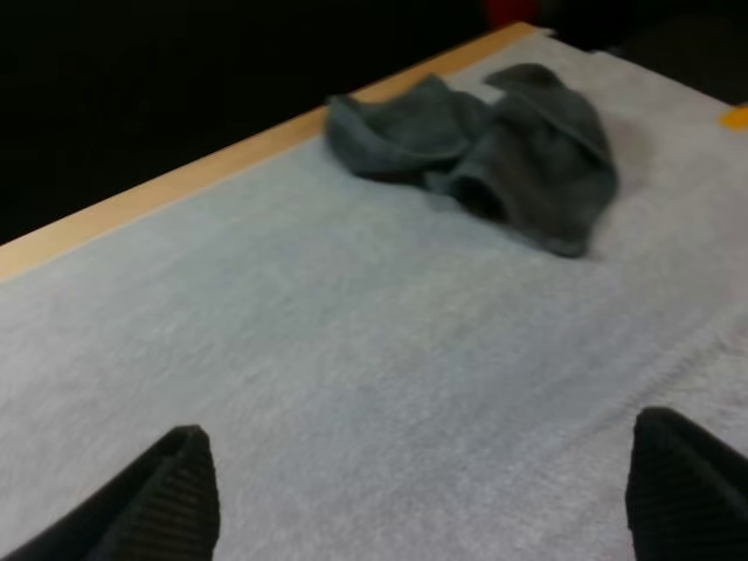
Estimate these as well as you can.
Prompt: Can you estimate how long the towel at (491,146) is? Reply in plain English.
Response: In real life, the towel at (491,146) is about 22.2 centimetres long.

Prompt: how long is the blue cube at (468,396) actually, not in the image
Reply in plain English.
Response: The camera can't see the blue cube from here.

